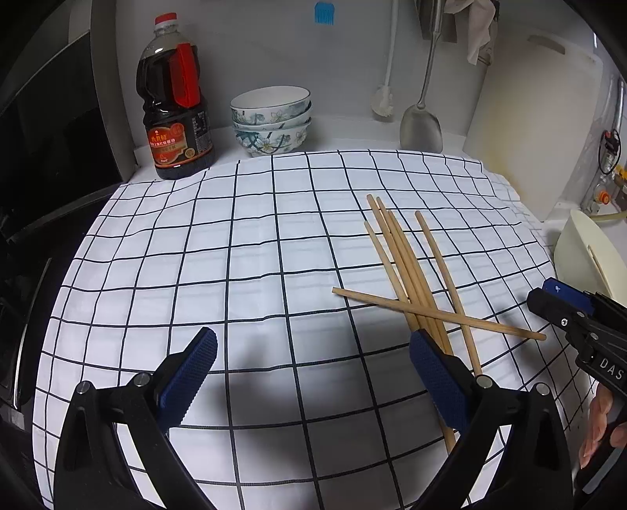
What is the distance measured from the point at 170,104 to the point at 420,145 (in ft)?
1.282

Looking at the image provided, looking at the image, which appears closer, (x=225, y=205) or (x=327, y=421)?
(x=327, y=421)

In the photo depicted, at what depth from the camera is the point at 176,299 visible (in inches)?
6.94

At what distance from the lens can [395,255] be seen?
21.8cm

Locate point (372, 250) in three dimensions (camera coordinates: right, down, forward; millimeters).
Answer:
(56, -11, 223)

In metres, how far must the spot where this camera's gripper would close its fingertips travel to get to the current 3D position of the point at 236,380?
0.067

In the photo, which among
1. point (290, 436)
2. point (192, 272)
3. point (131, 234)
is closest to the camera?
point (290, 436)

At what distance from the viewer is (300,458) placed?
0.353 feet

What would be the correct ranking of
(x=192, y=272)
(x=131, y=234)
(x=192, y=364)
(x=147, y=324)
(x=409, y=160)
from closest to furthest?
(x=192, y=364)
(x=147, y=324)
(x=192, y=272)
(x=131, y=234)
(x=409, y=160)

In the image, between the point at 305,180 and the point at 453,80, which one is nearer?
the point at 305,180

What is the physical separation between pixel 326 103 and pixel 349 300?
1.200 ft

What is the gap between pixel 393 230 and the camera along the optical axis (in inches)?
9.46

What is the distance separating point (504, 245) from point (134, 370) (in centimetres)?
42.0

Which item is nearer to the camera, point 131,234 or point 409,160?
point 131,234

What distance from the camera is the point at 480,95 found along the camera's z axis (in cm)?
34.9

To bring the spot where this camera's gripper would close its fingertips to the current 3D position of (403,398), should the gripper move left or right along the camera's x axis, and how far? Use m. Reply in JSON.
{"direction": "right", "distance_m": 0.062}

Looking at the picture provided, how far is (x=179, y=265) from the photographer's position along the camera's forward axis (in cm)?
19.9

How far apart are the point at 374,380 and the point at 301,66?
444mm

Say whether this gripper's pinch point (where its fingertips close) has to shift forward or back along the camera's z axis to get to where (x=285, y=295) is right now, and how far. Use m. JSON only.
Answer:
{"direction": "forward", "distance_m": 0.056}

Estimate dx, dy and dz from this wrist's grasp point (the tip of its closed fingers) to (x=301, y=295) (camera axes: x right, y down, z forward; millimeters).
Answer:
(-9, -9, 57)

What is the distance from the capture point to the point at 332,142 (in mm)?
397

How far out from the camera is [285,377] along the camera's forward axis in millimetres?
143

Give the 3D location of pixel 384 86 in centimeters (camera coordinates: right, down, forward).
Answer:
(13.0, -32.3, 34.0)

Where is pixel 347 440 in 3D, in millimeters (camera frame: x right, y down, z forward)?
(21, 109, 117)

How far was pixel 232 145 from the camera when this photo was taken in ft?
1.221

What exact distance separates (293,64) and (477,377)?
45.0cm

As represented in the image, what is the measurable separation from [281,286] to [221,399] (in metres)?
0.100
